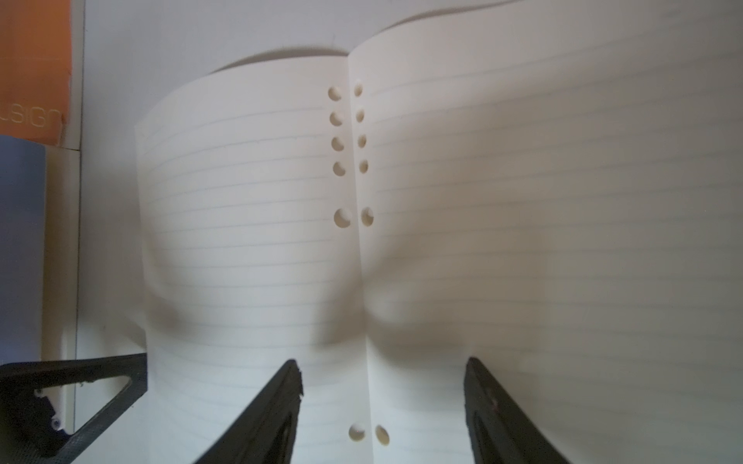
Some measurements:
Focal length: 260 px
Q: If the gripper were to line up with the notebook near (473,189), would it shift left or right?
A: right
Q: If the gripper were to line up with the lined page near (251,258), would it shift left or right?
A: left
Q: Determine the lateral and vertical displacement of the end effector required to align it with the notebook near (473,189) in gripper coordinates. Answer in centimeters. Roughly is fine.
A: right: 4 centimeters, up: 6 centimeters
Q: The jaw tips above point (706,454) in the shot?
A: yes
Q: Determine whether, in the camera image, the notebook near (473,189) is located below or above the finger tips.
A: above
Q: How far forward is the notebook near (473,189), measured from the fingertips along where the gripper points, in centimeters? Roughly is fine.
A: 3 centimeters
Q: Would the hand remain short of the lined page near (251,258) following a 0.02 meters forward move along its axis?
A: yes
